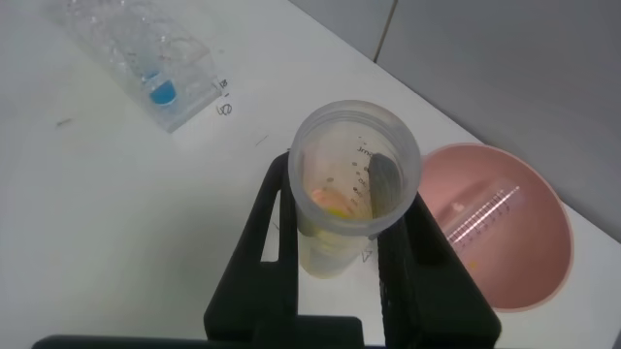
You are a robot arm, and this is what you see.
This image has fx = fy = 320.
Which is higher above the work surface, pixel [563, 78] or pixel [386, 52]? pixel [563, 78]
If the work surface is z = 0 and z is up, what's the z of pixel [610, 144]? 0.09 meters
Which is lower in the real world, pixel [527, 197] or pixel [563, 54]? pixel [527, 197]
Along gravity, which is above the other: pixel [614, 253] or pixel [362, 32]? pixel [362, 32]
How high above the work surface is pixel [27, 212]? 0.00 meters
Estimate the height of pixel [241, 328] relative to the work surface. 0.25 meters
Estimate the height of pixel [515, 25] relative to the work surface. 0.14 meters
